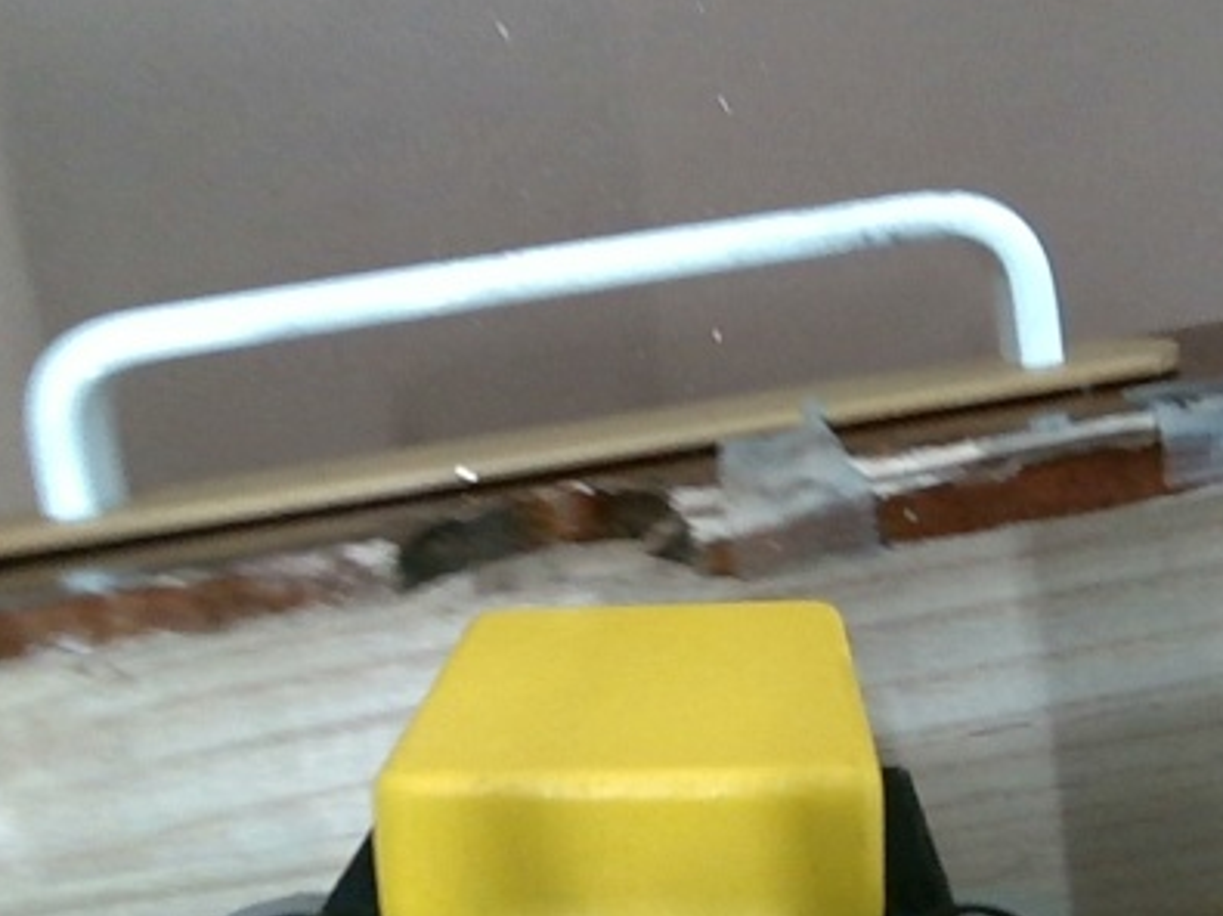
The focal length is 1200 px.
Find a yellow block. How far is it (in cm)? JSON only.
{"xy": [636, 849], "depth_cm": 11.6}
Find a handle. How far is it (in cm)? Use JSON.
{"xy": [69, 416], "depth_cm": 18.6}
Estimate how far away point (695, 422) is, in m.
0.190
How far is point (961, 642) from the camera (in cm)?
23.4
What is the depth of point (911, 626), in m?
0.232
